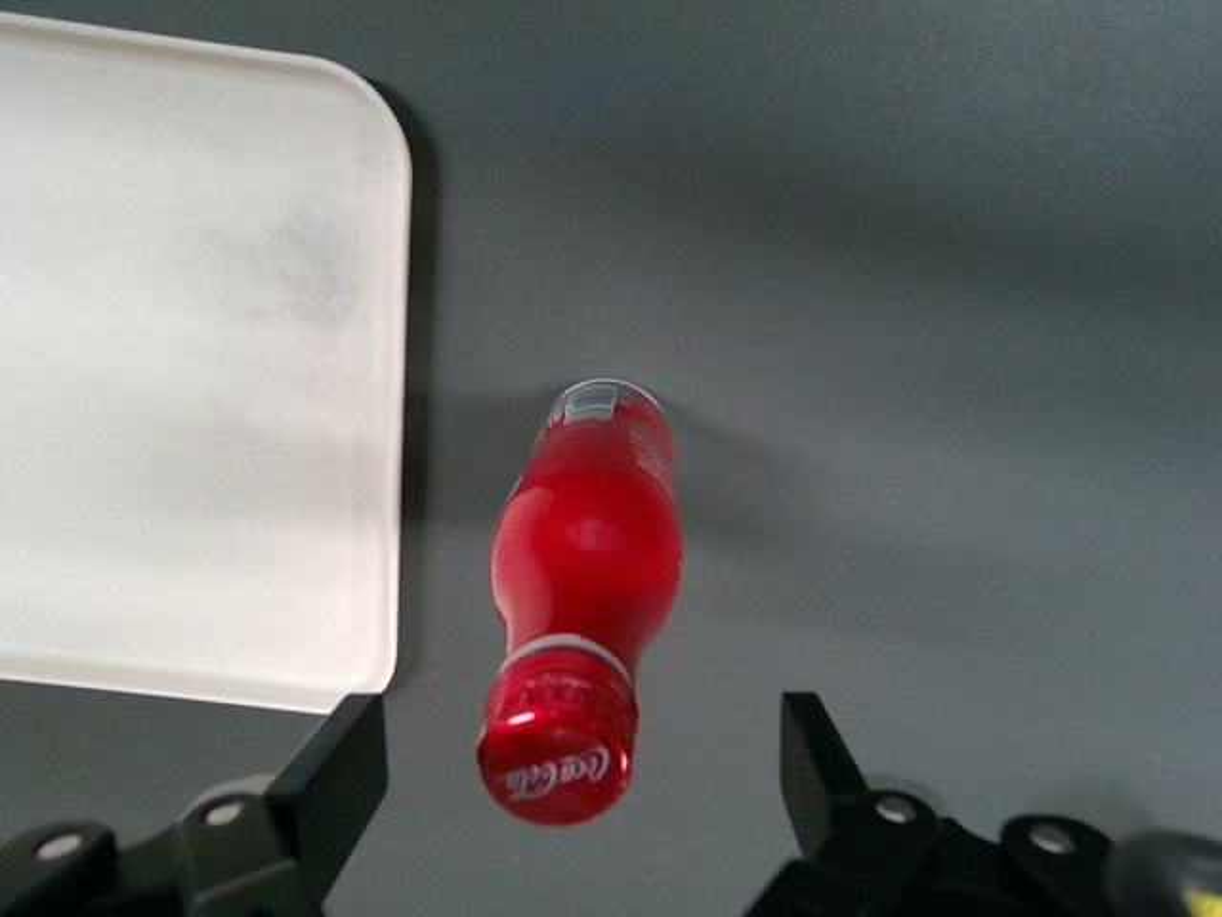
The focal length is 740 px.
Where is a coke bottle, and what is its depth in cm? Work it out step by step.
Pixel: (587, 545)
Opposite edges: (493, 592), (668, 612)
Size in pixels = √((668 - 493)² + (612 - 592)²) = 176 px
Actual size ≈ 4.2 cm
Depth = focal length × actual size / size in pixels = 740 × 4.2 / 176 = 17.7 cm
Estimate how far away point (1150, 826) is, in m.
0.365
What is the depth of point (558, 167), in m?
0.264
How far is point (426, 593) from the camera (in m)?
0.323
